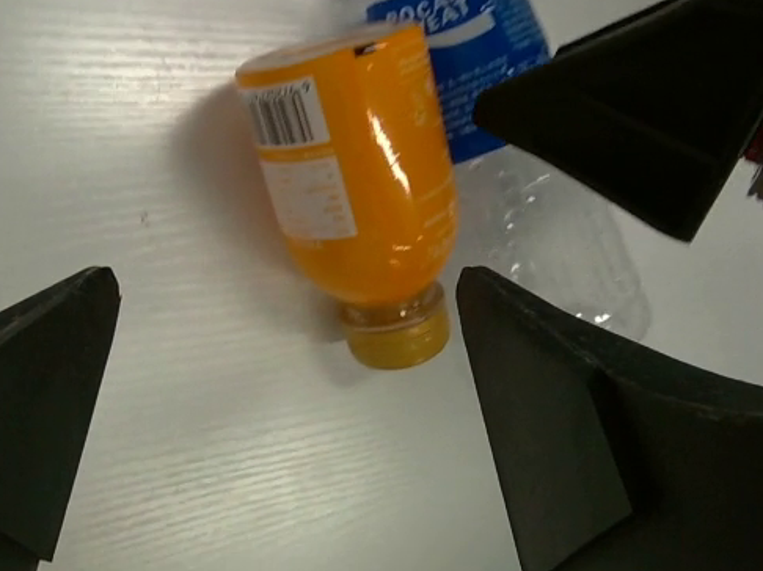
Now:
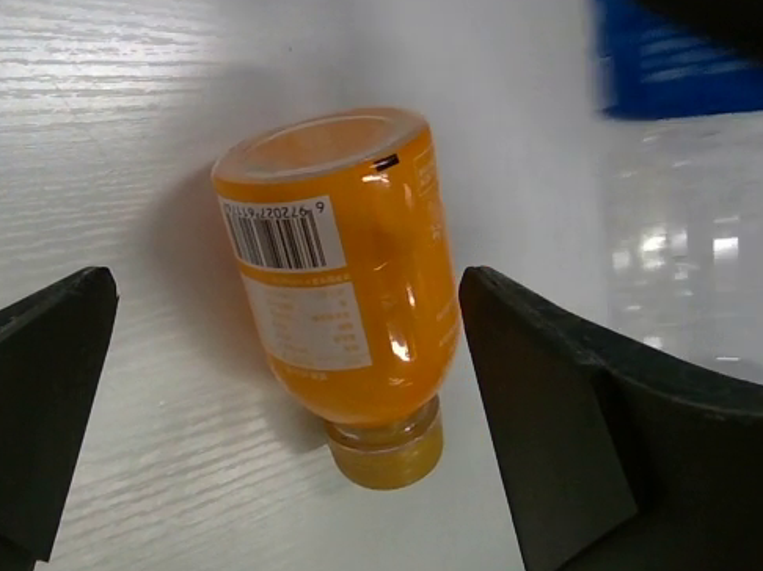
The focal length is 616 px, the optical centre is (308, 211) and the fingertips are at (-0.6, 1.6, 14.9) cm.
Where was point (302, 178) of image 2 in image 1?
[293, 62]
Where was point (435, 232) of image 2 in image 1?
[419, 120]
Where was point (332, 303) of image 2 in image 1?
[321, 176]
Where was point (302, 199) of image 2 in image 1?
[292, 81]
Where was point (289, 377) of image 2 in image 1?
[297, 251]
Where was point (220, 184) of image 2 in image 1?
[238, 78]
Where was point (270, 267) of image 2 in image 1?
[272, 145]
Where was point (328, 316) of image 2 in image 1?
[319, 188]
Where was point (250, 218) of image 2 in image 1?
[255, 102]
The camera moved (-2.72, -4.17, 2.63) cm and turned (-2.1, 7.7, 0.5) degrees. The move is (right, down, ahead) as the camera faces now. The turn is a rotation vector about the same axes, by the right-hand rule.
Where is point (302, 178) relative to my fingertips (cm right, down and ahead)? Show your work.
In image 1: (293, 62)
Lens distortion: small
Without the rotation = (293, 62) rotated by (2.1, -7.7, -0.5) degrees = (207, 36)
Shift in y = 36 - 178 = -142 px
Pixels from centre = 36 - 211 = -175 px
Depth = (focal length * move down - pixels from centre * move ahead) / shift = (616 * (-4.17) - (-175) * 2.63) / (-142) = (-2568.72 - (-460.25)) / (-142) = -2108.47 / (-142) = 14.8 cm
Right of the camera = (x - centre x) * depth / focal length = (302 - 308) * 14.8 / 616 = -0.1 cm
Down from the camera = (y - centre y) * depth / focal length = (178 - 211) * 14.8 / 616 = -0.8 cm
From the fingertips = (right, down, depth) - fingertips = (-0.1, -0.8, 14.8) - (-0.6, 1.6, 14.9) = (0.5, -2.4, -0.1) cm
Is that point where the fingertips would close? no
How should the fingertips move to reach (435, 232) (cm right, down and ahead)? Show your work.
In image 1: (419, 120)
Lens distortion: small
Without the rotation = (419, 120) rotated by (2.1, -7.7, -0.5) degrees = (335, 98)
Shift in y = 98 - 232 = -134 px
Pixels from centre = 98 - 211 = -113 px
Depth = (focal length * move down - pixels from centre * move ahead) / shift = (616 * (-4.17) - (-113) * 2.63) / (-134) = (-2568.72 - (-297.19)) / (-134) = -2271.53 / (-134) = 17.0 cm
Right of the camera = (x - centre x) * depth / focal length = (435 - 308) * 17.0 / 616 = 3.5 cm
Down from the camera = (y - centre y) * depth / focal length = (232 - 211) * 17.0 / 616 = 0.6 cm
From the fingertips = (right, down, depth) - fingertips = (3.5, 0.6, 17.0) - (-0.6, 1.6, 14.9) = (4.1, -1.0, 2.1) cm
Is that point where the fingertips would close? no
